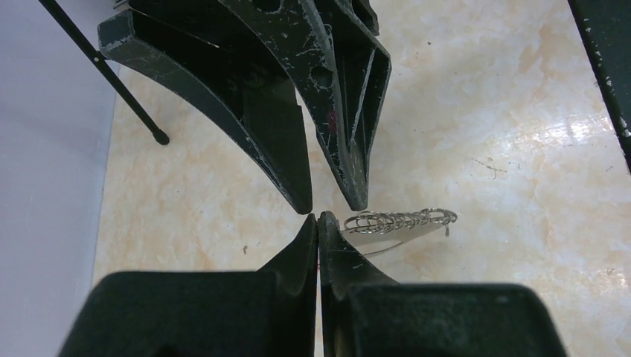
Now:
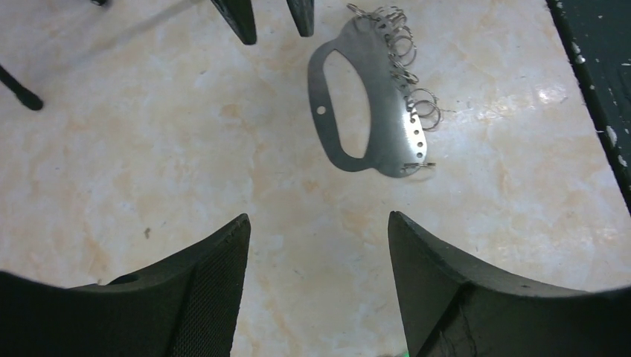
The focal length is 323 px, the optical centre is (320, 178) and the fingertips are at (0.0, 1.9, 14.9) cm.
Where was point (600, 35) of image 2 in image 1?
out of view
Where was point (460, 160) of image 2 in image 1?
[509, 213]
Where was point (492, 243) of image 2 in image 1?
[535, 288]
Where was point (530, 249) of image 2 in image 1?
[571, 297]
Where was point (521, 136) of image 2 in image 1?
[567, 198]
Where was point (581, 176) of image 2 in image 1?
[623, 238]
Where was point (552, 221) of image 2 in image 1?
[592, 275]
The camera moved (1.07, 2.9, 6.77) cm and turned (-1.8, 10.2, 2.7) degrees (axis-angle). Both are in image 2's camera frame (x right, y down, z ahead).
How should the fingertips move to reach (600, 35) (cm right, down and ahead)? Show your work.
Match in image 1: out of view, so can't triangulate
Depth ≈ 22.4 cm
Right of the camera ≈ 19.7 cm
Down from the camera ≈ -10.1 cm
From the fingertips = (right, down, depth) - fingertips = (19.7, -10.1, 22.4) - (0.0, 1.9, 14.9) = (19.7, -12.0, 7.5) cm
Between the fingers? no
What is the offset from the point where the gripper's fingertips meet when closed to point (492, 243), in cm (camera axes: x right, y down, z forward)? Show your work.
Match in image 1: (535, 288)
Lens distortion: small, but the parallax is too slight for a reliable depth
Depth ≈ 22.4 cm
Right of the camera = (x - centre x) * depth / focal length = (492 - 320) * 22.4 / 323 = 11.9 cm
Down from the camera = (y - centre y) * depth / focal length = (243 - 178) * 22.4 / 323 = 4.5 cm
From the fingertips = (right, down, depth) - fingertips = (11.9, 4.5, 22.4) - (0.0, 1.9, 14.9) = (11.9, 2.6, 7.5) cm
Between the fingers? no
